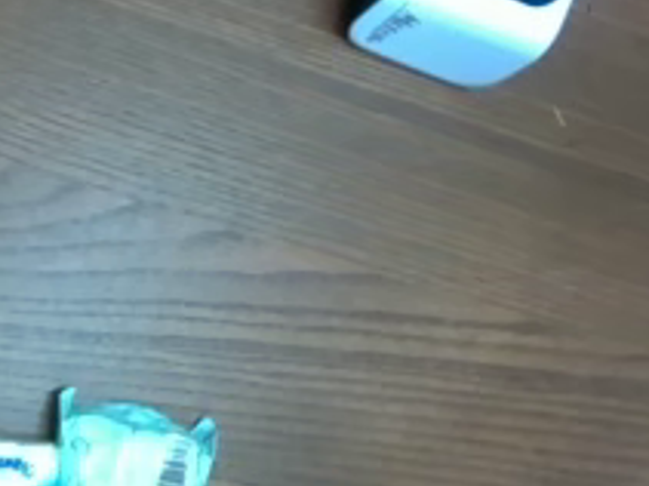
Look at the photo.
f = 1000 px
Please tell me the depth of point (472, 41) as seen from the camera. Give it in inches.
20.2
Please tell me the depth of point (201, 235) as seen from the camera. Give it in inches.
19.1
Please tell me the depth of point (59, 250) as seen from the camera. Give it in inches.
17.7
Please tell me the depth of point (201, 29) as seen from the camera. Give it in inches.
19.5
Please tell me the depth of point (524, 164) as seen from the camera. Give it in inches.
22.7
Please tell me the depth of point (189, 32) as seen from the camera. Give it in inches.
19.3
